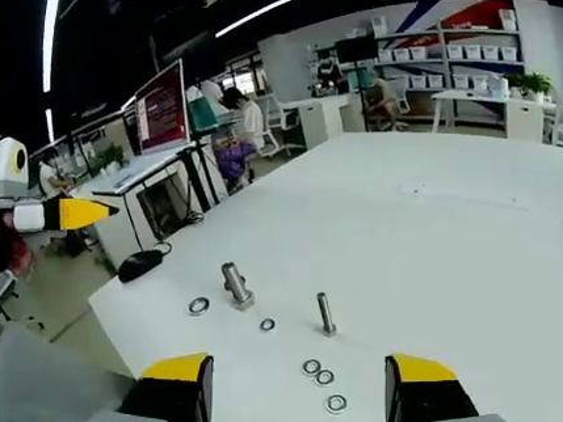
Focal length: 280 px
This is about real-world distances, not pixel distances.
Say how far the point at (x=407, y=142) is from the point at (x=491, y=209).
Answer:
56.2 cm
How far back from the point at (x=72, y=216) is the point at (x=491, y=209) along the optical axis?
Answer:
21.4 cm
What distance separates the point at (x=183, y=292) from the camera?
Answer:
42.9 cm
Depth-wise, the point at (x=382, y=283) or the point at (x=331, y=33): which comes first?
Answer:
the point at (x=382, y=283)
